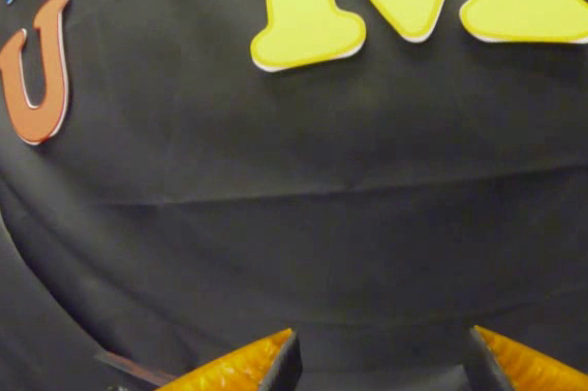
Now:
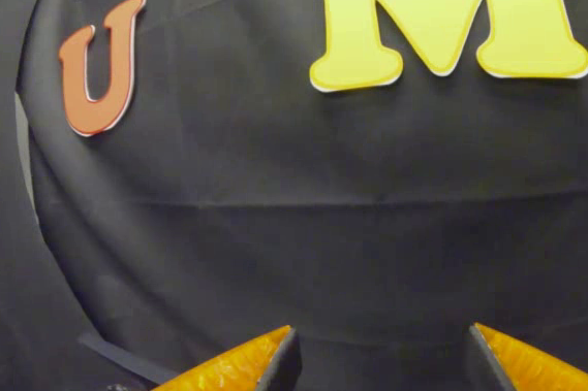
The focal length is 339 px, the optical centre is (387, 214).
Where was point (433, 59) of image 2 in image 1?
[404, 22]
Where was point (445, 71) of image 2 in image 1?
[421, 36]
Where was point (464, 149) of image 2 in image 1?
[438, 115]
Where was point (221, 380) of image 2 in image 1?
on the gripper
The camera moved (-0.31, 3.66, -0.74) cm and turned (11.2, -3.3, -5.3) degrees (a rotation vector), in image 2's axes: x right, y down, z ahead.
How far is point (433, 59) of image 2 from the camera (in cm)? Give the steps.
Same point in image 1: (404, 22)
Lens distortion: too large to triangulate
Depth ≈ 32.1 cm
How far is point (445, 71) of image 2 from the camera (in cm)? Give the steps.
Same point in image 1: (421, 36)
Lens distortion: too large to triangulate
Depth ≈ 32.7 cm
